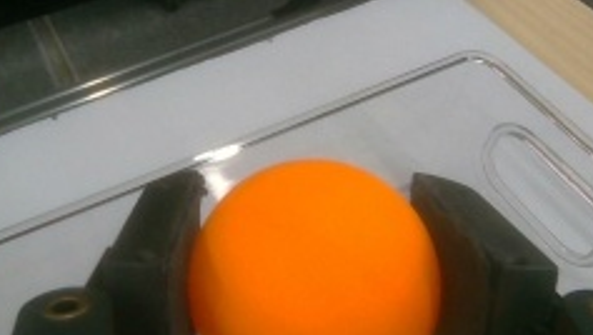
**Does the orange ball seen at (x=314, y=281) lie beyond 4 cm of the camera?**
Yes.

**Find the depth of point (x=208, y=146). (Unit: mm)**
It's about 268 mm away.

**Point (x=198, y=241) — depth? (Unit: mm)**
It's 86 mm away.

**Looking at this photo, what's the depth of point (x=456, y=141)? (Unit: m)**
About 0.275 m from the camera.

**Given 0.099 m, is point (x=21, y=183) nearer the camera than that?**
No.

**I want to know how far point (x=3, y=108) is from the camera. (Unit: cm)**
112.6 cm from the camera.

